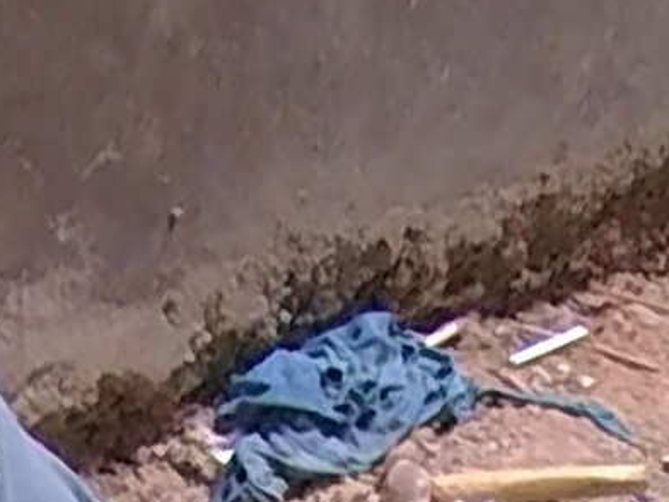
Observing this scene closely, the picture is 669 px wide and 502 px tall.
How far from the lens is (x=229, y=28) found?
1.189m

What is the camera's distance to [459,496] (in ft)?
3.658

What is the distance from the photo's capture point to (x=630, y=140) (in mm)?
1752

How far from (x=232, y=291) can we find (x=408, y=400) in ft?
0.707

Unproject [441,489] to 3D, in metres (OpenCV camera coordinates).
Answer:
(0.099, 0.222, 1.125)

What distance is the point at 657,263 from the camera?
1.819 metres

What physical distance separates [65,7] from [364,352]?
1.527 ft

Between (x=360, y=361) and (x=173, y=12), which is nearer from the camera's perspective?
(x=173, y=12)

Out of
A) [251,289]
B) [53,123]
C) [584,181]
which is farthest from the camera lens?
[584,181]

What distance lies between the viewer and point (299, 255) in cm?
127.9

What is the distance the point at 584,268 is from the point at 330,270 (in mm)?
519

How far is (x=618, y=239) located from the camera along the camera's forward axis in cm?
180.3

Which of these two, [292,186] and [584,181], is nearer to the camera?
[292,186]

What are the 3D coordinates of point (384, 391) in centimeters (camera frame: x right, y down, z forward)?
(5.2, 14.5, 125.5)

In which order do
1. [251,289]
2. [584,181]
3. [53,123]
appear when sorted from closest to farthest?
[53,123]
[251,289]
[584,181]

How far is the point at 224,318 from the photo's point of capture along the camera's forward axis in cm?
122.2

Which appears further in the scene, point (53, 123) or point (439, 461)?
point (439, 461)

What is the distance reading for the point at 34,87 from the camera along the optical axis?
102.2 cm

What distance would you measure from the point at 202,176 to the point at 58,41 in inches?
8.65

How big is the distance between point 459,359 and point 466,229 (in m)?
0.174

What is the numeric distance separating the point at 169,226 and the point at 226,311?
0.116 m

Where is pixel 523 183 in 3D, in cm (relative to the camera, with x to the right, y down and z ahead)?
(22.7, -8.1, 146.3)

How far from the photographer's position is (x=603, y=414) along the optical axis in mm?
1338
